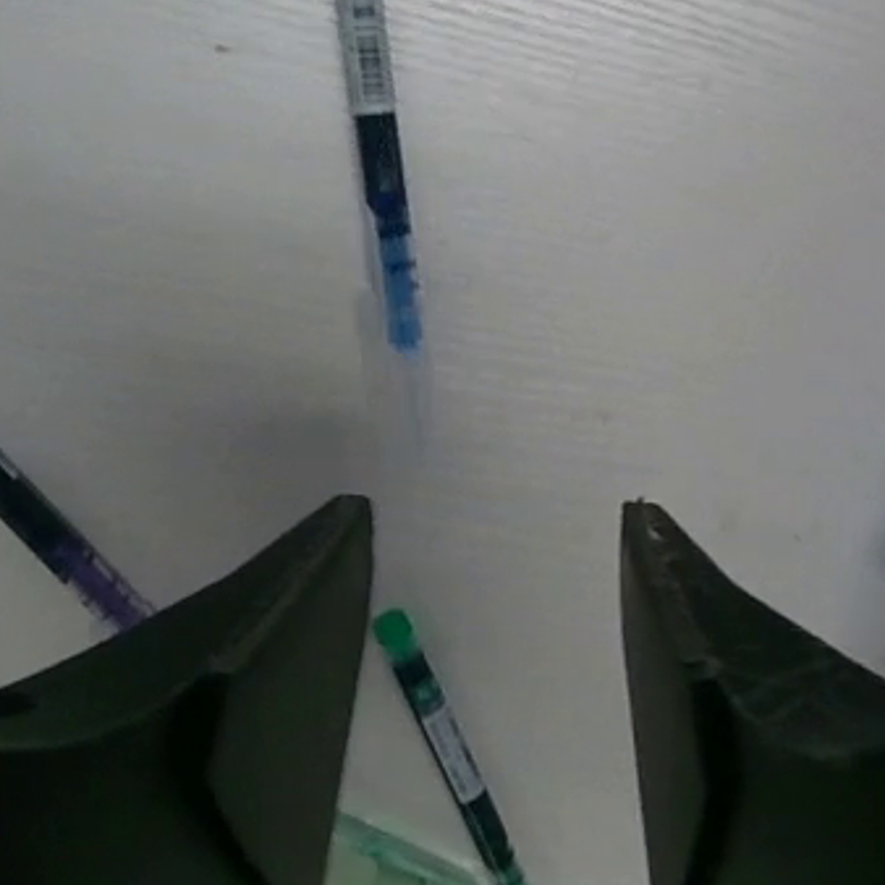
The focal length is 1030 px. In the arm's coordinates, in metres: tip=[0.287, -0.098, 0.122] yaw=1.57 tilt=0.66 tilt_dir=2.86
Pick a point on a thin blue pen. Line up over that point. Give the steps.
Thin blue pen: at (360, 14)
Where the gripper would land: (418, 364)
Offset right in the picture ≈ -0.012 m
Offset up in the picture ≈ 0.081 m
Picture right, in the arm's axes = (cos(yaw), sin(yaw)) = (cos(1.57), sin(1.57)) = (0.001, 1.000)
Picture up, in the arm's axes = (-sin(yaw), cos(yaw)) = (-1.000, 0.001)
Move = offset right × picture right + offset up × picture up = -0.012 × (0.001, 1.000) + 0.081 × (-1.000, 0.001) = (-0.081, -0.012) m
Goal = tip + move = (0.287, -0.098) + (-0.081, -0.012) = (0.206, -0.110) m
Distance to move = √((-0.081)² + (-0.012)²) = 0.082 m
Lined up before moving (within 0.02 m)? 0.082 ≥ 0.02, so no
